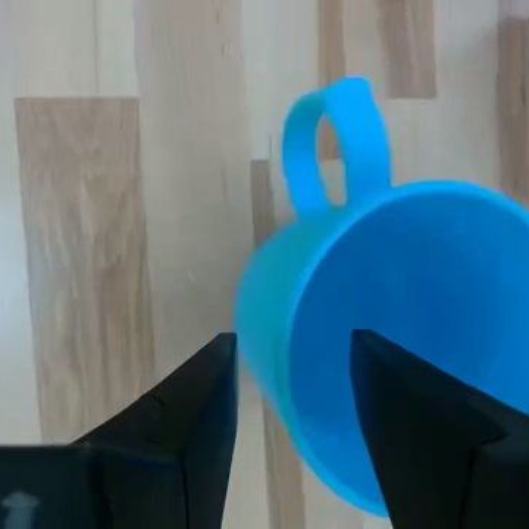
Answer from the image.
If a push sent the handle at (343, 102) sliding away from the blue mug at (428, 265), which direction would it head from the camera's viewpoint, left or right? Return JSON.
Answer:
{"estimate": "left"}
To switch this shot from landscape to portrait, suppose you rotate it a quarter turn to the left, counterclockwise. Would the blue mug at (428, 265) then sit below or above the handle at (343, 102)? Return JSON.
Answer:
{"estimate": "above"}
